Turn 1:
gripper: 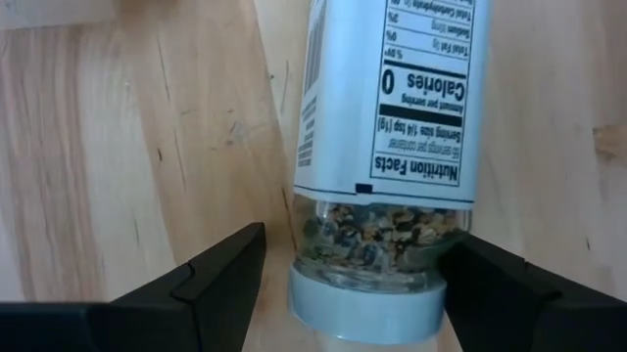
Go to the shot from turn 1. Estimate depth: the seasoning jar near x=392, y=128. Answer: 0.072 meters or so.
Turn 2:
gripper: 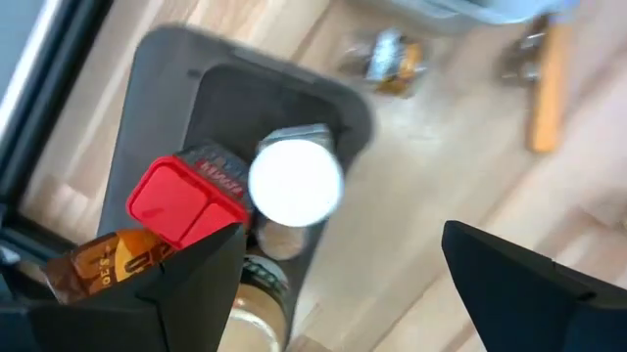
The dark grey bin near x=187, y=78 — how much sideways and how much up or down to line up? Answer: Translate 0.112 meters left and 0.045 meters up.
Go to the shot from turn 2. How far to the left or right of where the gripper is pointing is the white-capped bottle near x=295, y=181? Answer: Estimate: 0.020 meters left.
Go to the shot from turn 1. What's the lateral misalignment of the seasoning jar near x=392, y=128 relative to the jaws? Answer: 0.007 meters right, roughly.
